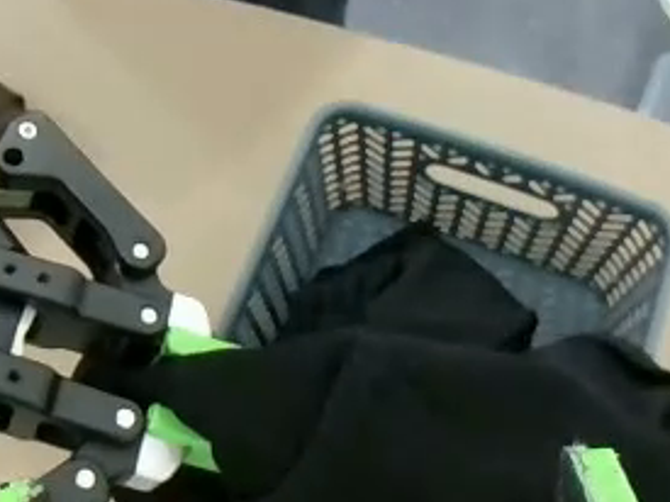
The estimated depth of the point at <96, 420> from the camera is 8 in.
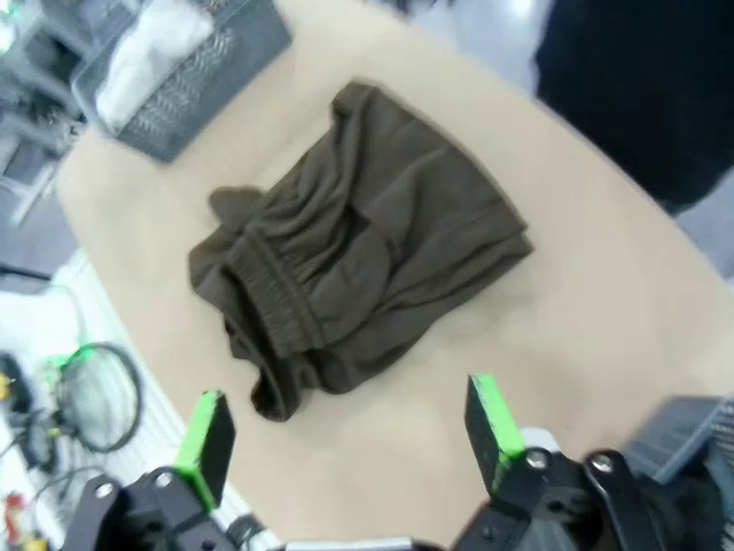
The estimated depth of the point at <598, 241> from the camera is 16 in.
